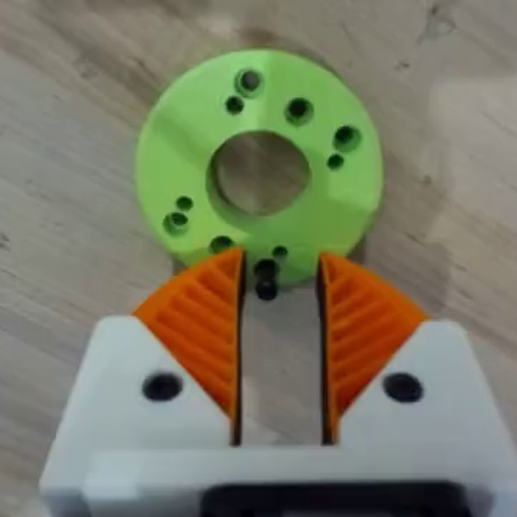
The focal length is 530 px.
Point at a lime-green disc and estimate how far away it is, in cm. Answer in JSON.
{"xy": [257, 91], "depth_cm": 17.5}
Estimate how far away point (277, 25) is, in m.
0.183
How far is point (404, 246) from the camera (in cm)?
21.6
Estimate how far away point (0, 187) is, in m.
0.208
